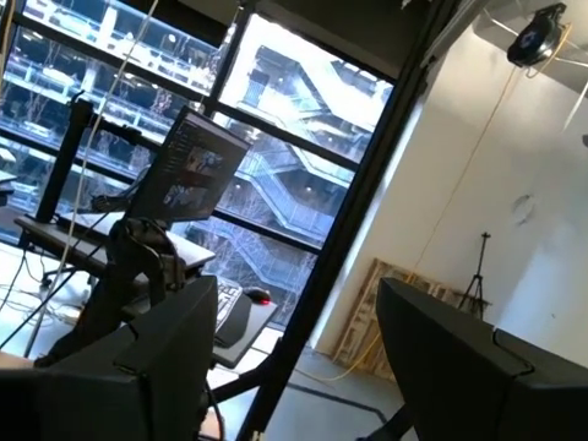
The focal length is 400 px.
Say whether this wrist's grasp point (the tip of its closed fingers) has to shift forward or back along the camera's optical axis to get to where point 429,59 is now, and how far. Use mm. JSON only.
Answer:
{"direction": "forward", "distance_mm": 545}

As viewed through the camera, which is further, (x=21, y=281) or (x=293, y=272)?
(x=293, y=272)

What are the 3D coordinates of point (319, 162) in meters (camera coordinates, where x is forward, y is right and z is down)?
(3.605, 0.216, -0.523)

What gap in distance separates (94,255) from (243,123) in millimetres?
2510

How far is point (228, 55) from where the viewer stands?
3.209m

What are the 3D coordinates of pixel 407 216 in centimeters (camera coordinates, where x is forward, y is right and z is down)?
(359.6, 98.9, -3.8)

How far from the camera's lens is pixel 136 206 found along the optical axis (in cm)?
104.9

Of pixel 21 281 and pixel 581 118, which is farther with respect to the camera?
pixel 581 118

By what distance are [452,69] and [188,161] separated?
3048mm

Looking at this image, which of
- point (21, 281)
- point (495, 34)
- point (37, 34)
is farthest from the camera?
point (495, 34)

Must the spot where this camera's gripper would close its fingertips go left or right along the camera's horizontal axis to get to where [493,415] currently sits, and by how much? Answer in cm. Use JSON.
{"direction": "right", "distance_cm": 3.0}

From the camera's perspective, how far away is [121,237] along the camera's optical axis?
558 millimetres

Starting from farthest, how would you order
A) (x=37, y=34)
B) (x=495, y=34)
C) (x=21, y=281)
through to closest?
(x=495, y=34) > (x=37, y=34) > (x=21, y=281)

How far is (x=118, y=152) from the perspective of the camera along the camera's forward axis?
10.001 feet

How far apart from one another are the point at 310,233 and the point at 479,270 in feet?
5.058

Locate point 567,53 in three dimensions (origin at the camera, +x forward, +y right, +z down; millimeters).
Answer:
(3431, 2227, -1368)

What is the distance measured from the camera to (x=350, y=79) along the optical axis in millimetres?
3518

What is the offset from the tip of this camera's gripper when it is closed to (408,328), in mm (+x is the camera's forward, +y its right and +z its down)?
(-20, 25, 4)

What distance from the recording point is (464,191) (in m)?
3.603

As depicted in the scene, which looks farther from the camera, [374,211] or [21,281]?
[374,211]

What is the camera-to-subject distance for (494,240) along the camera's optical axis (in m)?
3.612

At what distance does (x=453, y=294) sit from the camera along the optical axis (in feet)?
12.234

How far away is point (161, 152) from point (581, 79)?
12.560ft

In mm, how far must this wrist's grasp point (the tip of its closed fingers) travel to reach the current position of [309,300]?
605

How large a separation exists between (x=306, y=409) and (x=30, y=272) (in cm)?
222.6

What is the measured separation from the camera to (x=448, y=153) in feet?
11.660

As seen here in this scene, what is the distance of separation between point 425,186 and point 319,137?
1025mm
